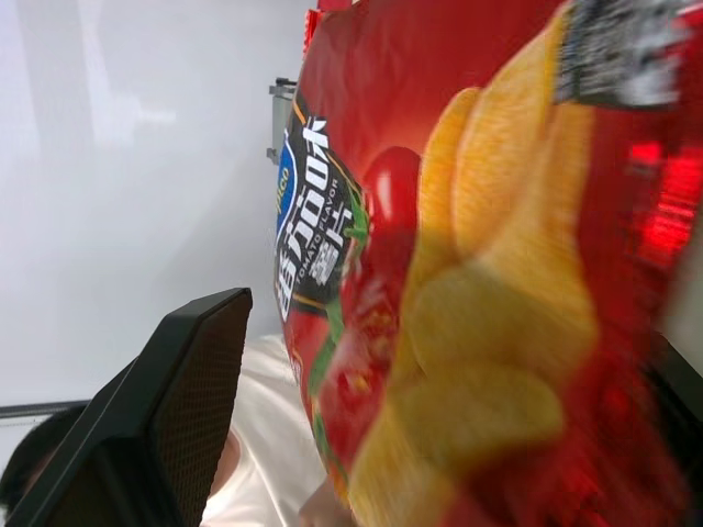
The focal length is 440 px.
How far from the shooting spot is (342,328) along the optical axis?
114 mm

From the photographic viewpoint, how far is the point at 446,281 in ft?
0.259

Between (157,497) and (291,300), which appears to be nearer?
(157,497)

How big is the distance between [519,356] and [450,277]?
0.059 feet

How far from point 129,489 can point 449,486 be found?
0.048 metres

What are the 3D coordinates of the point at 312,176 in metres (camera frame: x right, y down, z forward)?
(-0.014, -0.031, 0.147)

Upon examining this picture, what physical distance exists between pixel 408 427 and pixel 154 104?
901 millimetres

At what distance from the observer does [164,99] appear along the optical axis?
81.9 cm

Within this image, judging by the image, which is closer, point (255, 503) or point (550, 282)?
point (550, 282)

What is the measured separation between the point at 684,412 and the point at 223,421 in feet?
0.256

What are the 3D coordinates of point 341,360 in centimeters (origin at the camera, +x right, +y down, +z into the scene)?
(-0.3, 2.4, 11.1)

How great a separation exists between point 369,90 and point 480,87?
0.134ft

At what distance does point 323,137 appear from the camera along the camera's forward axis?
13.9cm

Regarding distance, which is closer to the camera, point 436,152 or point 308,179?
point 436,152

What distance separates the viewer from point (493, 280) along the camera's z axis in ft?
0.237

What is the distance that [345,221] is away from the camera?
0.402 ft

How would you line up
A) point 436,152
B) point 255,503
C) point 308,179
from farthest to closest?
point 255,503 > point 308,179 > point 436,152

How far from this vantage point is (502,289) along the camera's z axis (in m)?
0.071

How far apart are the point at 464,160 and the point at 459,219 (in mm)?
11

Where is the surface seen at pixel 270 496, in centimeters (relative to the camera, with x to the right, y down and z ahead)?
(-12.9, 36.3, 68.2)

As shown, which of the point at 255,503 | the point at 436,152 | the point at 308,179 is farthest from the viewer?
the point at 255,503

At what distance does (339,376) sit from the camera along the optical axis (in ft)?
0.358

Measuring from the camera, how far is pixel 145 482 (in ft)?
0.200
